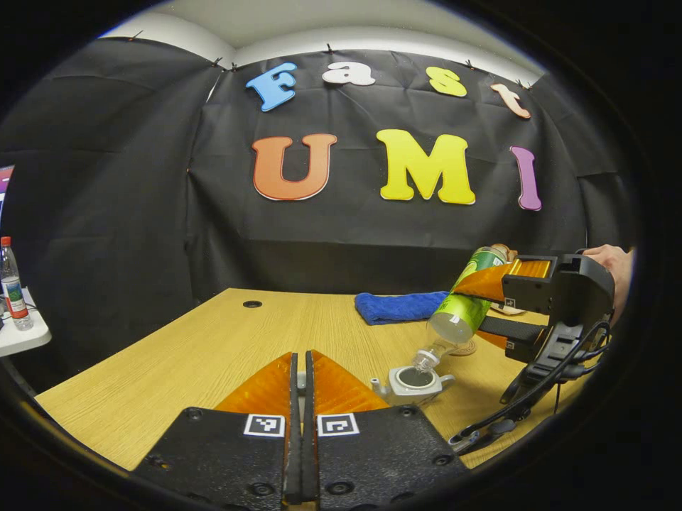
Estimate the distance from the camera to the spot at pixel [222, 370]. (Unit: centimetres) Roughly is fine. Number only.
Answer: 25
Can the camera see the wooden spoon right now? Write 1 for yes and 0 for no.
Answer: 0
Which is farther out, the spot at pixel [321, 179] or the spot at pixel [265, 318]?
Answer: spot at pixel [321, 179]
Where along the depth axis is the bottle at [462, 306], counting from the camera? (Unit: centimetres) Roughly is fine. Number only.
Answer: 20
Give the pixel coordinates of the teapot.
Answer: [413, 382]
